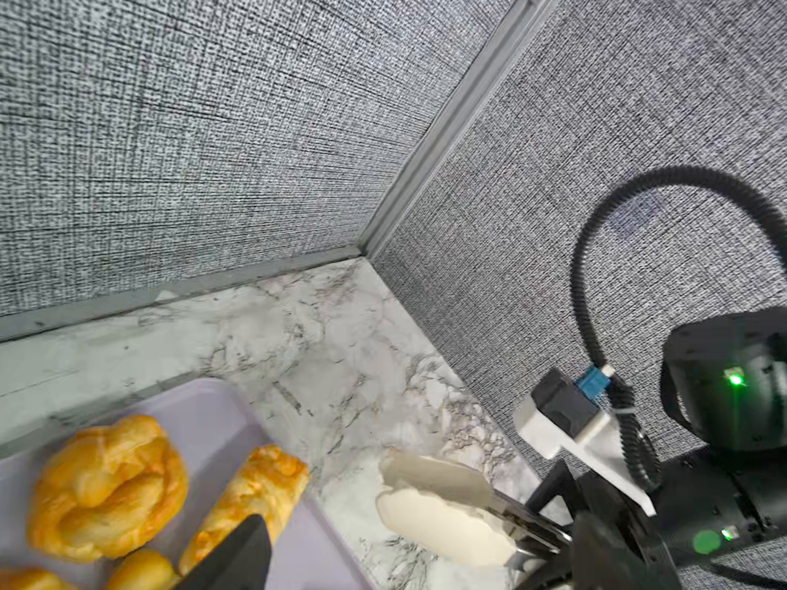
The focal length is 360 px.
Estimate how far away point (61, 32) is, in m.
0.216
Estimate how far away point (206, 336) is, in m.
0.388
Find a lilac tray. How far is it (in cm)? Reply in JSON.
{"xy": [221, 433], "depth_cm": 34.0}
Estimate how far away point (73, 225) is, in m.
0.301
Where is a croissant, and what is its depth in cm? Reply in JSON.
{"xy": [111, 491], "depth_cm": 23.8}
